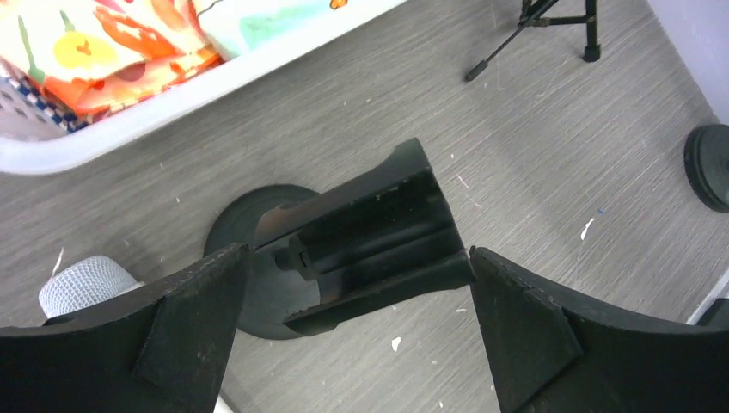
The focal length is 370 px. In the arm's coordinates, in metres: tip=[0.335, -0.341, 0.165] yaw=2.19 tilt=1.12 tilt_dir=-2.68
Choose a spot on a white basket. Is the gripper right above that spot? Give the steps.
White basket: at (39, 152)
Spot straight below the gripper: (358, 253)
Gap right in the image ≈ -0.128 m
Gap up in the image ≈ 0.041 m
Image right, in the arm's axes = (cos(yaw), sin(yaw)) = (cos(2.19), sin(2.19)) = (-0.580, 0.814)
Image up, in the arm's axes = (-sin(yaw), cos(yaw)) = (-0.814, -0.580)
Move = gap right × image right + gap up × image up = -0.128 × (-0.580, 0.814) + 0.041 × (-0.814, -0.580) = (0.041, -0.128) m
Target = tip + move = (0.335, -0.341) + (0.041, -0.128) = (0.376, -0.469) m
Length of the move = √(0.041² + (-0.128)²) = 0.134 m
Lined up (within 0.02 m)? 0.134 ≥ 0.02, so no
